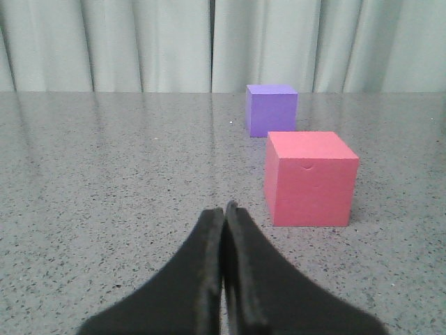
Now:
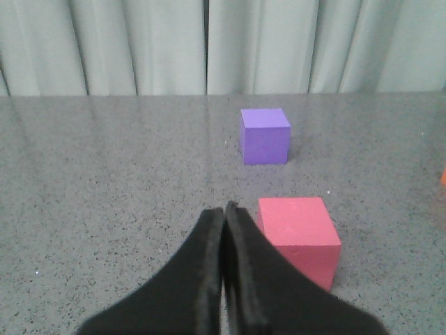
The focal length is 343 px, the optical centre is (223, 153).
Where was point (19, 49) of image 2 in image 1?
[30, 44]
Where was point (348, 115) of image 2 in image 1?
[354, 107]
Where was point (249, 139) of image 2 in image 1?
[256, 106]
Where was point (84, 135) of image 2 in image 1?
[88, 117]
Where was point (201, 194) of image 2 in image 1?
[205, 156]
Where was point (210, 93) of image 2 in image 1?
[214, 91]
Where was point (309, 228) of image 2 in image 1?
[323, 148]
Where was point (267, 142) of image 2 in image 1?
[274, 111]
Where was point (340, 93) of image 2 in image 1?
[345, 92]
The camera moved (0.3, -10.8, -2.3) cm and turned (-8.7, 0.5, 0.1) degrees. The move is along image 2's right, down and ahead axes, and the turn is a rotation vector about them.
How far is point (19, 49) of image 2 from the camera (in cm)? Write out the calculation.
Match in image 1: (30, 44)
Lens distortion: small
Corrected for the turn = (30, 44) rotated by (8.7, -0.5, -0.1) degrees = (13, -17)
Disparity in y = -17 - 49 = -66 px
Pixels from centre = -17 - 153 = -170 px
Depth = (focal length * move down - pixels from centre * move ahead) / disparity = (343 * (-10.8) - (-170) * (-2.3)) / (-66) = (-3704.4 - 391) / (-66) = -4095.4 / (-66) = 62.1 cm
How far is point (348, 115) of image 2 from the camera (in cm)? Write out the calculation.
Match in image 1: (354, 107)
Lens distortion: small
Corrected for the turn = (354, 107) rotated by (8.7, -0.5, -0.1) degrees = (355, 52)
Disparity in y = 52 - 115 = -63 px
Pixels from centre = 52 - 153 = -101 px
Depth = (focal length * move down - pixels from centre * move ahead) / disparity = (343 * (-10.8) - (-101) * (-2.3)) / (-63) = (-3704.4 - 232.3) / (-63) = -3936.7 / (-63) = 62.5 cm
